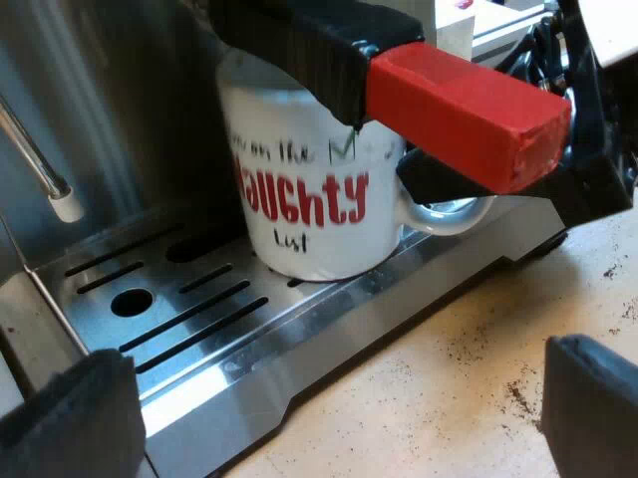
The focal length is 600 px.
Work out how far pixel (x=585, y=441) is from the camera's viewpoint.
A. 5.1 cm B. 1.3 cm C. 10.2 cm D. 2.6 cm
C. 10.2 cm
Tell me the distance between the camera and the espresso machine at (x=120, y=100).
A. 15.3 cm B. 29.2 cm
B. 29.2 cm
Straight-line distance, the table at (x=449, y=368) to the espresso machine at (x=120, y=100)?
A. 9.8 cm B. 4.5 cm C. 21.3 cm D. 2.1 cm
C. 21.3 cm
